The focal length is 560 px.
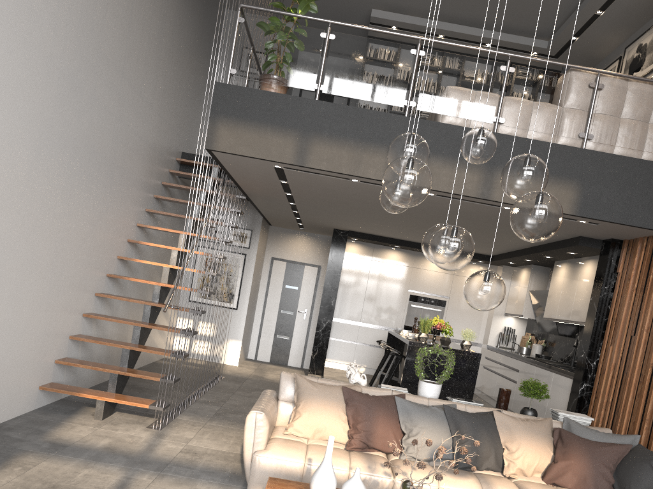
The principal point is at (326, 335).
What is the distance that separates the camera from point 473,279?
125 inches

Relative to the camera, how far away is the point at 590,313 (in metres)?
6.08

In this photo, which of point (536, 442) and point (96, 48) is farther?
point (96, 48)

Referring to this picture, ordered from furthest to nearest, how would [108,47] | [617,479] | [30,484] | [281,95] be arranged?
[108,47], [281,95], [617,479], [30,484]

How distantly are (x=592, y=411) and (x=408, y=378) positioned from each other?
80.8 inches

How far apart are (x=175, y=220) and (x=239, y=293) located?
5.70 ft

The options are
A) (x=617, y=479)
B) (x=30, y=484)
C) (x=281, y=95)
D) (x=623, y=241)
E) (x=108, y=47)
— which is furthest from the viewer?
(x=623, y=241)

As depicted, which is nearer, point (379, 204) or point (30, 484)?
point (30, 484)

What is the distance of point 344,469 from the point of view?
157 inches

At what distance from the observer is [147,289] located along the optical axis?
25.9ft

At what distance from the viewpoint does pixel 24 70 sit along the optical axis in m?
4.15

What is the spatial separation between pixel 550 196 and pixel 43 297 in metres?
4.34

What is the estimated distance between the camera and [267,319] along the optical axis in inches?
432

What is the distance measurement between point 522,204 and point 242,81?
4.10 metres

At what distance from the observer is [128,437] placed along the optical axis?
4.89 meters

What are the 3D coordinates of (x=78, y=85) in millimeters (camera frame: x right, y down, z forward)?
(-2209, -2229, 4976)

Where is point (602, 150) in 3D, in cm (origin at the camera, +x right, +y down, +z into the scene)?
(256, -172, 518)

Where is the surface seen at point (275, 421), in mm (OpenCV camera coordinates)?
(-421, 711, 4578)

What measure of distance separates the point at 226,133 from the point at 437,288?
5704 mm

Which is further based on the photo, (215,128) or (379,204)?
(379,204)

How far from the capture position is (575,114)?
16.8 ft

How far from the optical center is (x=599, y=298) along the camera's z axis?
19.5 feet

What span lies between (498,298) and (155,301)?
4.34 meters
